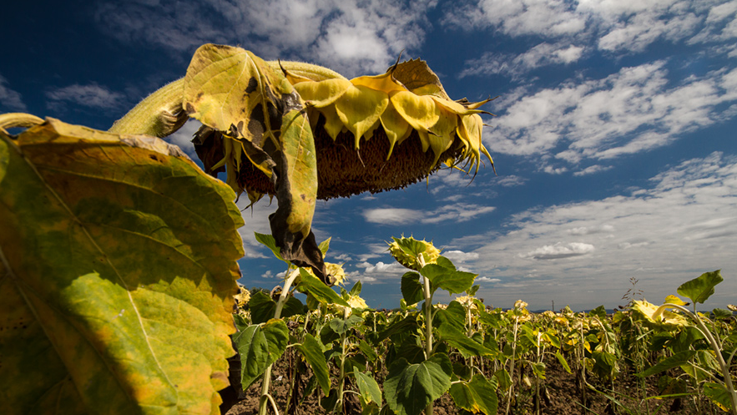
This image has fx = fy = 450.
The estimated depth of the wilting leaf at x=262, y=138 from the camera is 0.239 m.
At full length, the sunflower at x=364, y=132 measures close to 0.197 m.
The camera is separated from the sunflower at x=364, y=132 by 0.285 m.
